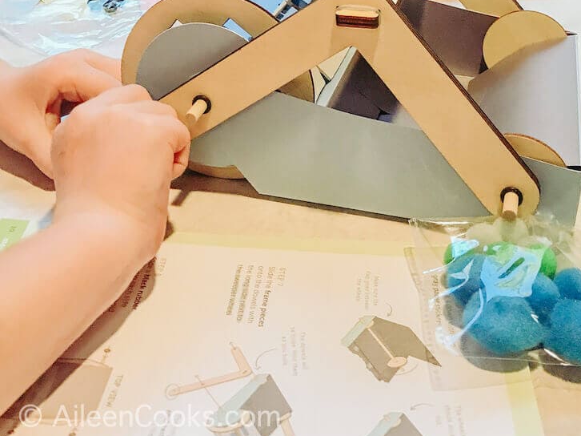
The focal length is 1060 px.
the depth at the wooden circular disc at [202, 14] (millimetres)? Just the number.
554

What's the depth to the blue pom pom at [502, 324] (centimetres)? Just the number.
46.8

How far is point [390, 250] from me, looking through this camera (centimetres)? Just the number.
53.1

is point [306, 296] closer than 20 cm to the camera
no

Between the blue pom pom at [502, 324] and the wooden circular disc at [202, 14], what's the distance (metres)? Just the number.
0.220

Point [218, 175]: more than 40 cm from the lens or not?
yes

